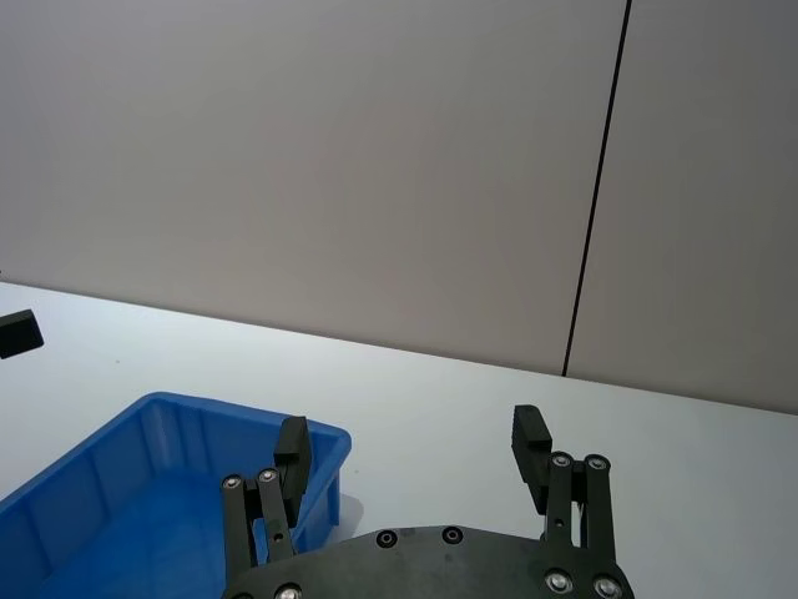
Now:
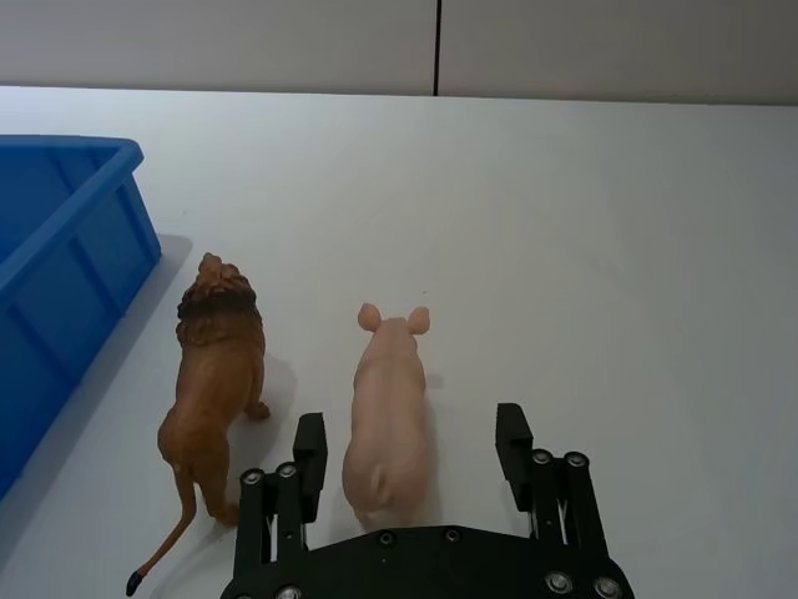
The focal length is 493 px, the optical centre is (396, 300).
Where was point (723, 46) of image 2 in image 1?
out of view
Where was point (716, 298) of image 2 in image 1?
out of view
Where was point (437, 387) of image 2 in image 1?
out of view
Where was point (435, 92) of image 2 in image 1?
[564, 373]
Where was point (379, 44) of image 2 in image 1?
[520, 331]
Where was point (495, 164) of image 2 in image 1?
[626, 461]
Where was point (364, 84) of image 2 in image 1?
[502, 357]
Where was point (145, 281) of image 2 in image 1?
[326, 541]
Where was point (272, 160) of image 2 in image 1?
[427, 427]
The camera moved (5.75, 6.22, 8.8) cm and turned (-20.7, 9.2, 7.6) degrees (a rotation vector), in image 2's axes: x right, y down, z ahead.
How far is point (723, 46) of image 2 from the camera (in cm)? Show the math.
In image 1: out of view, so can't triangulate
Depth by eye ~ 43.5 cm
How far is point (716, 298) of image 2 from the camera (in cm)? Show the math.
In image 1: out of view, so can't triangulate
Depth by eye ~ 28.6 cm
